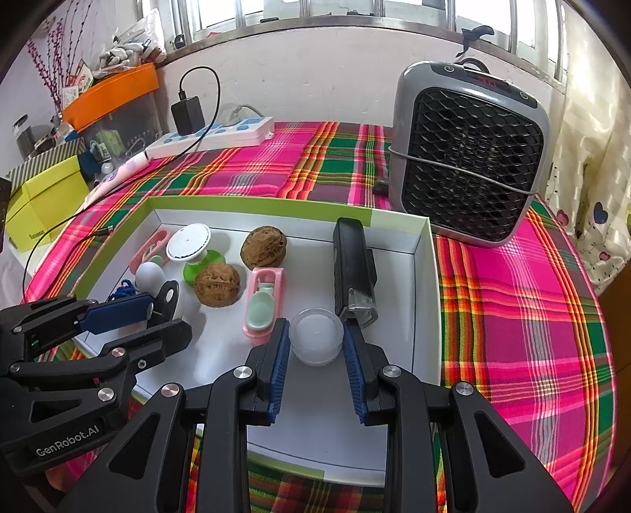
dist the small translucent round container at (316, 339) to the grey fan heater at (469, 154) ... 6 inches
farther target (point (158, 262), the small translucent round container at (316, 339)) ... point (158, 262)
depth of point (490, 201) ... 5 inches
the grey fan heater at (469, 154) range from camera ... 5 inches
camera range to the black flashlight at (353, 268) ... 5 inches
point (175, 255) depth (from camera) ... 5 inches
sensor-to-point (350, 296) distance ... 5 inches
point (345, 76) z-depth ... 14 inches
